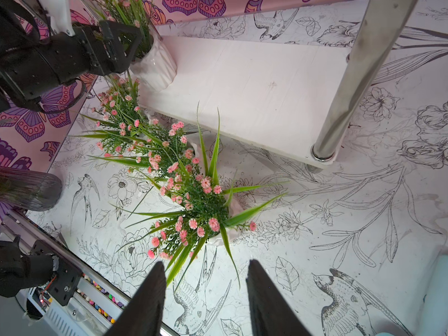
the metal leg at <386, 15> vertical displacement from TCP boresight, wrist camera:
Up 11 cm.
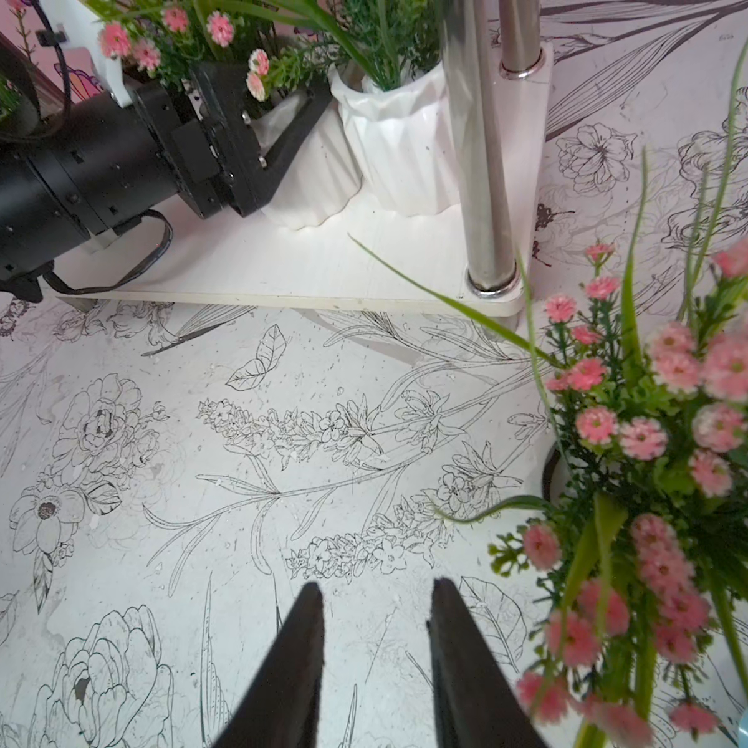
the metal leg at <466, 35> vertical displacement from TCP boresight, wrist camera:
Up 12 cm.
